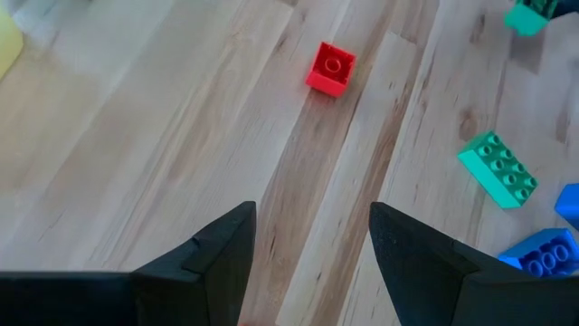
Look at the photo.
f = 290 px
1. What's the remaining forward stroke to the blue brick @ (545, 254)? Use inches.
4.2
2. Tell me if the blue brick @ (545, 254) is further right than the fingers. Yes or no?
yes
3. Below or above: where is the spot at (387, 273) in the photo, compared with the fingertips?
below
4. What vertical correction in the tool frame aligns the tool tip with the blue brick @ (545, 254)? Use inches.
down: 3.8
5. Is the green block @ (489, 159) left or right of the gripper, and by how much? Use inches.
right: 6.4
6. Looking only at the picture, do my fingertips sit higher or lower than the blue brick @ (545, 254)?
higher
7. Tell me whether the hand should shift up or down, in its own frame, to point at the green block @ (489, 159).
down
